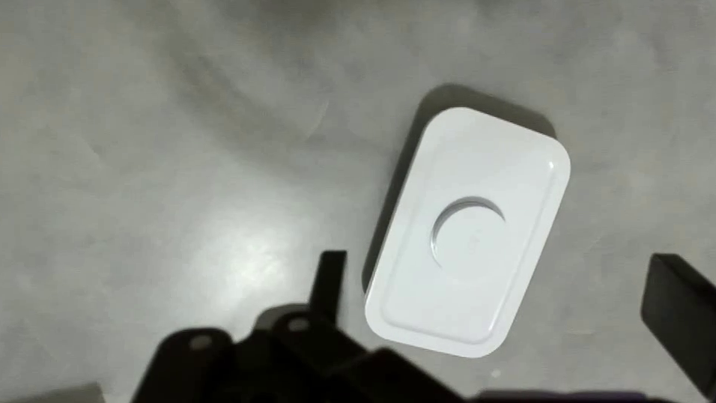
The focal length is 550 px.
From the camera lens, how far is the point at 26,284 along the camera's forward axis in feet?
1.182

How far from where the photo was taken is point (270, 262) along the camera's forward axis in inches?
14.80

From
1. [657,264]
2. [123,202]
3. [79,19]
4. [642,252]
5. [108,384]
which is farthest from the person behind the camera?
[642,252]

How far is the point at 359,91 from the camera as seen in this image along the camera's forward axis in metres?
0.358

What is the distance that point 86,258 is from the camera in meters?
0.361

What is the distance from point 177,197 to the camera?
0.359 metres

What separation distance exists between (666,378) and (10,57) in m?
0.518

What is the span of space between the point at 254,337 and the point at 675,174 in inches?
15.16

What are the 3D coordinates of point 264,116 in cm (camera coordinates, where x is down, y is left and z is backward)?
(-5.4, 5.9, -35.4)

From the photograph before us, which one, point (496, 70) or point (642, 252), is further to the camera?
point (642, 252)

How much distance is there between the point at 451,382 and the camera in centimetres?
41.2

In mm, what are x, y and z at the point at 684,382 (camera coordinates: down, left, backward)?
(152, -274, -440)

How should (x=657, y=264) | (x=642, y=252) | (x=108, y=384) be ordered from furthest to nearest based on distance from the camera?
(x=642, y=252), (x=108, y=384), (x=657, y=264)

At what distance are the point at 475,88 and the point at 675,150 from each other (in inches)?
6.46

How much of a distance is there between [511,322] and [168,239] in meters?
0.236

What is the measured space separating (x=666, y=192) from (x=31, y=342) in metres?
0.455

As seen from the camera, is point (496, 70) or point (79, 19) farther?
point (496, 70)

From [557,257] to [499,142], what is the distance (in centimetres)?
11.4

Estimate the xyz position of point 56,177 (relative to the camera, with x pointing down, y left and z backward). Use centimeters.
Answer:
(-1.4, 18.2, -34.8)

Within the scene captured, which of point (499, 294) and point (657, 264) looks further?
point (499, 294)

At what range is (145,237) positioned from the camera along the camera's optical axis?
36.3 centimetres

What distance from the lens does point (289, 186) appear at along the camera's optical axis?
36.6 centimetres

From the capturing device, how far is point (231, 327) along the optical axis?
383mm
